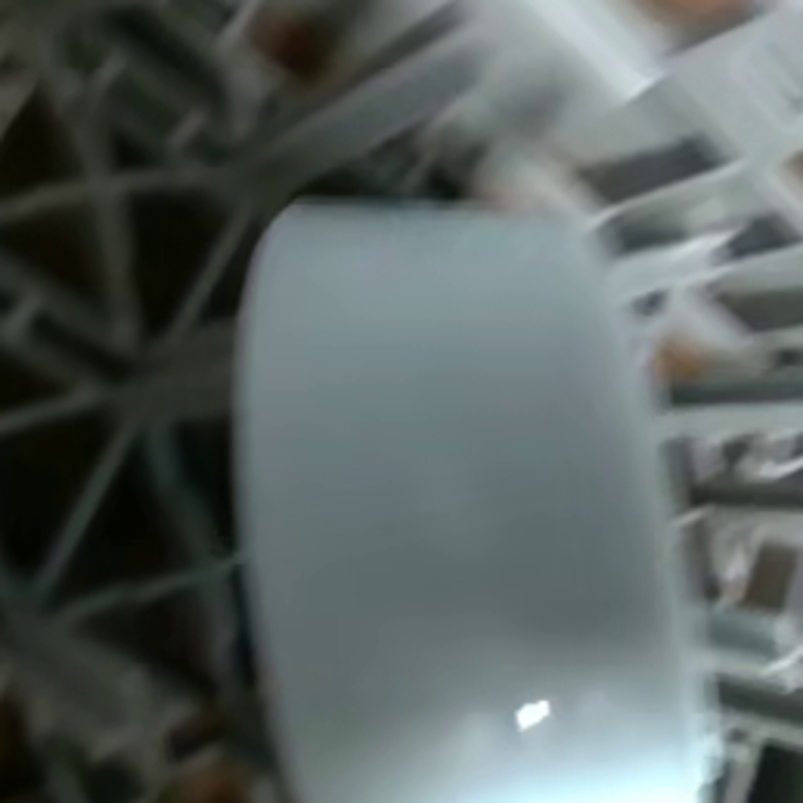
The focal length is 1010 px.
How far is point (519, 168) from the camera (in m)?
0.251
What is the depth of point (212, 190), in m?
0.212
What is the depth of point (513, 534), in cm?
12.5
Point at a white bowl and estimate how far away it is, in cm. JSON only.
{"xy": [475, 618], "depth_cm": 12.3}
